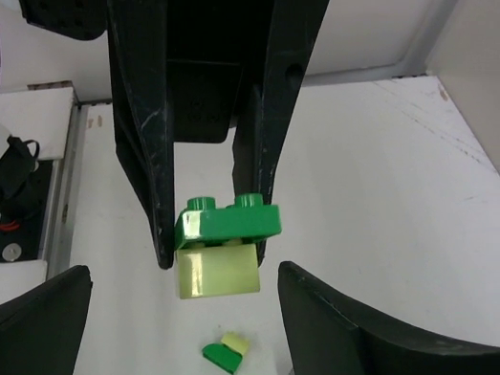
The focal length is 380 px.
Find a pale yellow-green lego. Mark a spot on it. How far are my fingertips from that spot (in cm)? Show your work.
Where the fingertips would meet: pixel (183, 271), depth: about 14.9 cm
Pale yellow-green lego: pixel (219, 274), depth: about 14.7 cm
Forward = object depth - fingertip depth = 14.7 - 14.9 = -0.2 cm
Right of the fingertips: about 1.4 cm
Down from the fingertips: about 0.1 cm
Straight-line distance = sqrt(forward^2 + right^2 + down^2) = sqrt((-0.2)^2 + 1.4^2 + 0.1^2) = 1.4 cm
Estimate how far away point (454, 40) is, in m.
0.692
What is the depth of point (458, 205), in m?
0.584
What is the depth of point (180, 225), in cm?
13.0
